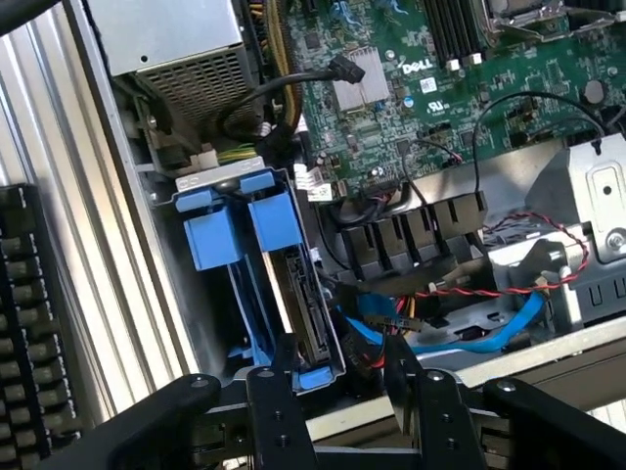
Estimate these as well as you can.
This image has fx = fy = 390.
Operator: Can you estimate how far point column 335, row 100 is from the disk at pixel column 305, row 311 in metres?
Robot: The vector from the disk at pixel column 305, row 311 to point column 335, row 100 has a length of 0.203 m.
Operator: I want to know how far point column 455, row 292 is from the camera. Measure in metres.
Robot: Looking through the camera, point column 455, row 292 is about 0.257 m away.
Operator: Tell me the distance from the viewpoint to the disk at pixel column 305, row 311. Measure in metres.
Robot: The depth of the disk at pixel column 305, row 311 is 0.204 m.
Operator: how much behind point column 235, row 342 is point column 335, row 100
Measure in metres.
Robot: Measured from the camera, point column 335, row 100 sits behind point column 235, row 342 by 0.092 m.
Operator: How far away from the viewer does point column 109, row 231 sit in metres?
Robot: Point column 109, row 231 appears at a camera distance of 0.343 m.
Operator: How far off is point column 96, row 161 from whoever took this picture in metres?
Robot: The estimated depth of point column 96, row 161 from the camera is 0.338 m.
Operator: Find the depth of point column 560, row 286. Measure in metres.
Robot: Point column 560, row 286 has a depth from the camera of 0.204 m.
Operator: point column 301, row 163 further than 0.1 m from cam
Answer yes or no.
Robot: Yes.
